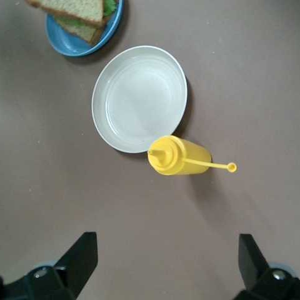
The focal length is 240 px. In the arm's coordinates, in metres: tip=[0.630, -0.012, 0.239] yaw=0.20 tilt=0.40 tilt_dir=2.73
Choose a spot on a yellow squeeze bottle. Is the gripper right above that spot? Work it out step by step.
Yellow squeeze bottle: pixel (178, 155)
Going straight down, the gripper lands at: (227, 202)
Offset right in the picture ≈ -0.030 m
Offset up in the picture ≈ 0.067 m
Picture right, in the arm's axes = (cos(yaw), sin(yaw)) = (cos(0.20), sin(0.20)) = (0.980, 0.199)
Picture up, in the arm's axes = (-sin(yaw), cos(yaw)) = (-0.199, 0.980)
Move = offset right × picture right + offset up × picture up = -0.030 × (0.980, 0.199) + 0.067 × (-0.199, 0.980) = (-0.043, 0.060) m
New position = tip + move = (0.630, -0.012) + (-0.043, 0.060) = (0.587, 0.048) m
Length of the move = √((-0.043)² + 0.060²) = 0.074 m
Lined up (within 0.02 m)? 0.074 ≥ 0.02, so no
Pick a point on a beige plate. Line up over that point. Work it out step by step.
Beige plate: pixel (139, 98)
Going straight down, the gripper lands at: (227, 202)
Offset right in the picture ≈ -0.159 m
Offset up in the picture ≈ 0.191 m
Picture right, in the arm's axes = (cos(yaw), sin(yaw)) = (cos(0.20), sin(0.20)) = (0.980, 0.199)
Picture up, in the arm's axes = (-sin(yaw), cos(yaw)) = (-0.199, 0.980)
Move = offset right × picture right + offset up × picture up = -0.159 × (0.980, 0.199) + 0.191 × (-0.199, 0.980) = (-0.194, 0.156) m
New position = tip + move = (0.630, -0.012) + (-0.194, 0.156) = (0.436, 0.144) m
Length of the move = √((-0.194)² + 0.156²) = 0.249 m
Already lined up (within 0.02 m)? 0.249 ≥ 0.02, so no
